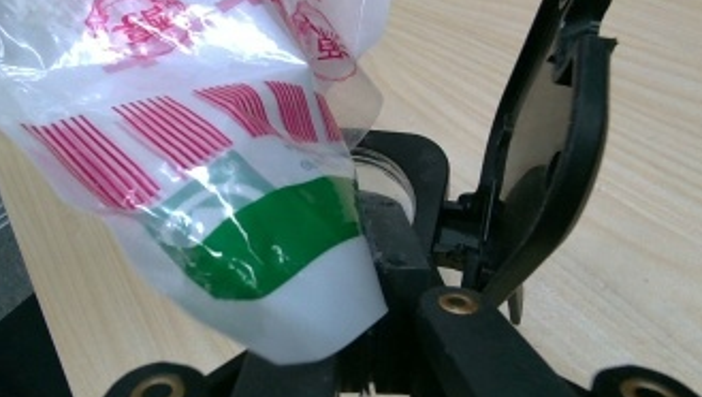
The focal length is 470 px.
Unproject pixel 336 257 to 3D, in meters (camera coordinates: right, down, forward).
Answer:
(-0.002, 0.008, 0.065)

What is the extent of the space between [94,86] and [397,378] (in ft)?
0.218

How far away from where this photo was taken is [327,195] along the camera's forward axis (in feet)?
0.219

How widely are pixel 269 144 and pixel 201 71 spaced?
1.6cm

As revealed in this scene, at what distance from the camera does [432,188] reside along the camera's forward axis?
16.0 cm

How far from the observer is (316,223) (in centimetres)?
6.4

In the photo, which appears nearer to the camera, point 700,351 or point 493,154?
point 493,154

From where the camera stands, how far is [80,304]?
257 mm

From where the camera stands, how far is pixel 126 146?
60mm

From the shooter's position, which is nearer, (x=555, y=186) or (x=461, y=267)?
(x=555, y=186)

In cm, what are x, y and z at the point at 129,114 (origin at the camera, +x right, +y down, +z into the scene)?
(-3.1, -1.2, 6.2)

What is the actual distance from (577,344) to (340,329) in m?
0.174

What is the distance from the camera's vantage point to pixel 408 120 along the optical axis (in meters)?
0.288

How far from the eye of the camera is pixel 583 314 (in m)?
0.209

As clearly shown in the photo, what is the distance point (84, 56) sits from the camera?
0.064 meters

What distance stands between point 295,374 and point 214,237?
0.021 metres

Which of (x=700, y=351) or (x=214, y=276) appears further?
(x=700, y=351)
